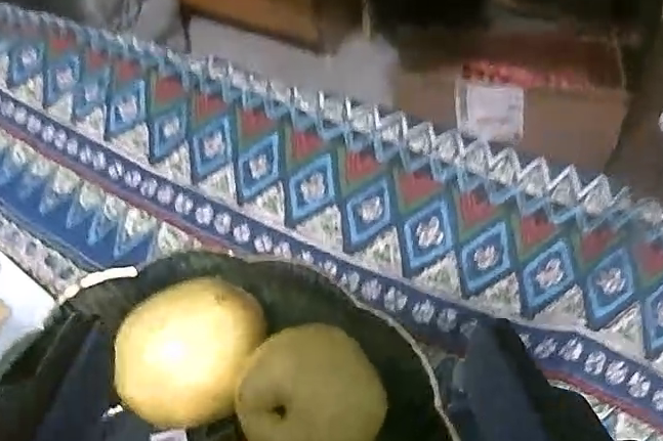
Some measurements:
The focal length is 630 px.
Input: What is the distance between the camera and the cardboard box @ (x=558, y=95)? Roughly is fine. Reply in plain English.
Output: 25 inches or so.
